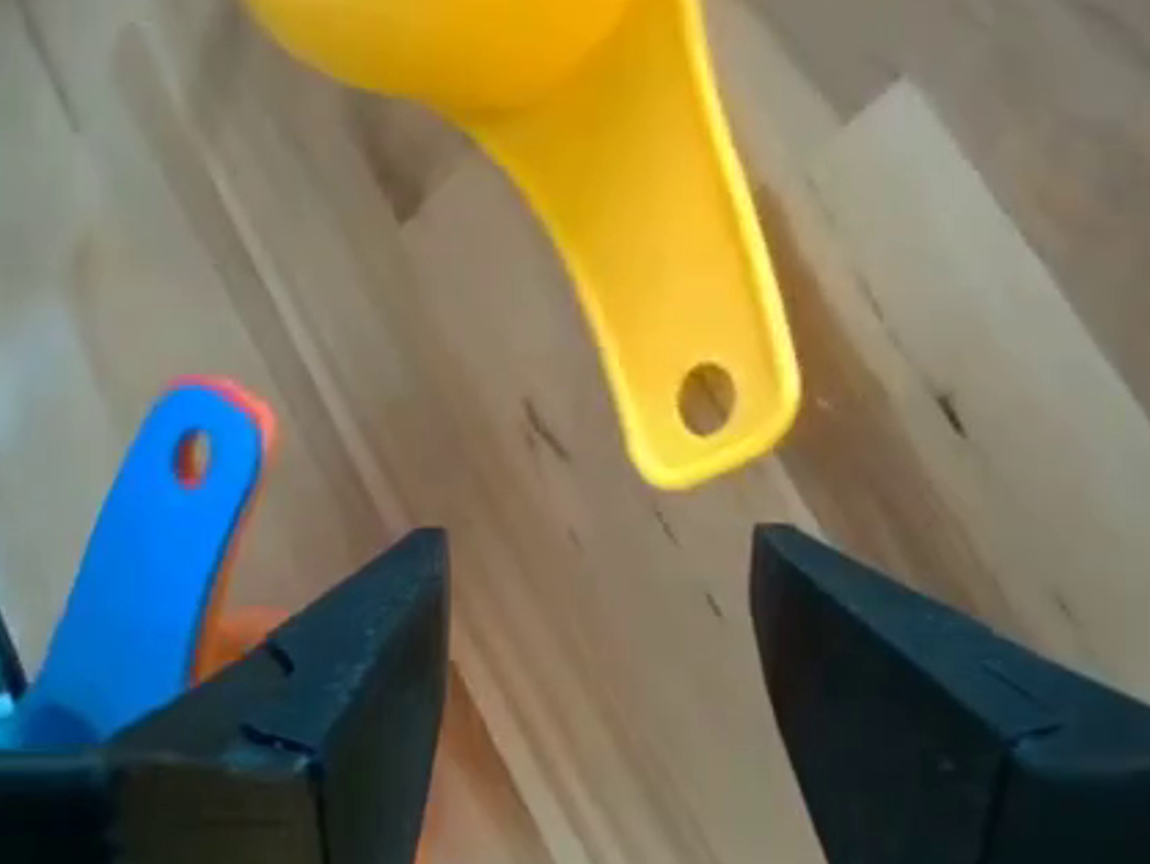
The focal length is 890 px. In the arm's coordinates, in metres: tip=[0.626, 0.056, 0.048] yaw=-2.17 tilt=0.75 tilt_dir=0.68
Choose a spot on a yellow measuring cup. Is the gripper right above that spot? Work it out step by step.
Yellow measuring cup: at (518, 17)
Going straight down, the gripper lands at: (760, 497)
Gap right in the image ≈ -0.029 m
Gap up in the image ≈ 0.070 m
Image right, in the arm's axes = (cos(yaw), sin(yaw)) = (cos(-2.17), sin(-2.17)) = (-0.564, -0.826)
Image up, in the arm's axes = (-sin(yaw), cos(yaw)) = (0.826, -0.564)
Move = gap right × image right + gap up × image up = -0.029 × (-0.564, -0.826) + 0.070 × (0.826, -0.564) = (0.074, -0.016) m
Goal = tip + move = (0.626, 0.056) + (0.074, -0.016) = (0.700, 0.040) m
Length of the move = √(0.074² + (-0.016)²) = 0.076 m
Lined up (within 0.02 m)? 0.076 ≥ 0.02, so no
